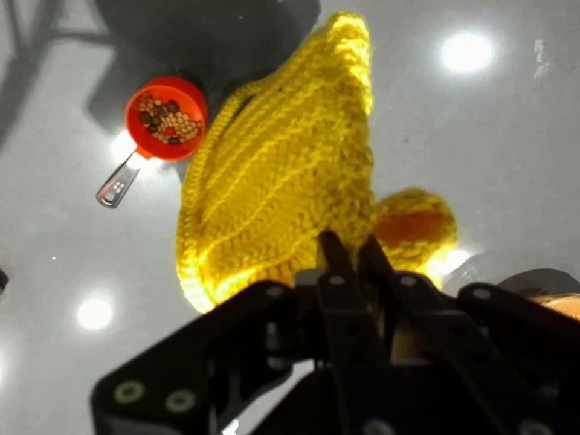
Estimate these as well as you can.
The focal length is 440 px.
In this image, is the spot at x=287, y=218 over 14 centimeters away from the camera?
yes

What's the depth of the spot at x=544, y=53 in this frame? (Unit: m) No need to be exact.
roughly 0.43 meters

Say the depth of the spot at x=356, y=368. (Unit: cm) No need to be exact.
roughly 9 centimeters

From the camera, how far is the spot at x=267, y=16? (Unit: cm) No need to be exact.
roughly 37 centimeters

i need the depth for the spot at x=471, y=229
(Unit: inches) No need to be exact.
roughly 19 inches

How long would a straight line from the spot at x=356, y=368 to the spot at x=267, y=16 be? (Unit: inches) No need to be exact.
roughly 14 inches

